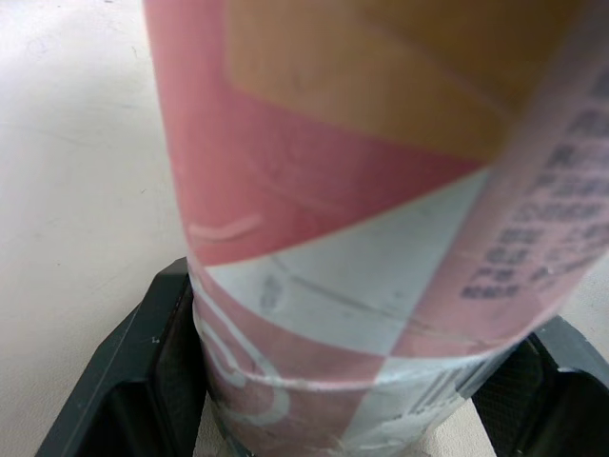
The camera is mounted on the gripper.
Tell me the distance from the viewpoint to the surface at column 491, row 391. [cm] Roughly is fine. Looks like 7 centimeters.
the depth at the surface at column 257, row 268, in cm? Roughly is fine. 5 centimeters from the camera.
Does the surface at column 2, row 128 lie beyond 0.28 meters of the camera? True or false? False
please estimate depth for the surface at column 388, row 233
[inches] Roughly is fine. It's roughly 2 inches from the lens.
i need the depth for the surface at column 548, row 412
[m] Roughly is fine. Looks like 0.06 meters.
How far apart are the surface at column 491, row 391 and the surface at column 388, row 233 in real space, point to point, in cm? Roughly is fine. Roughly 4 centimeters in a straight line.
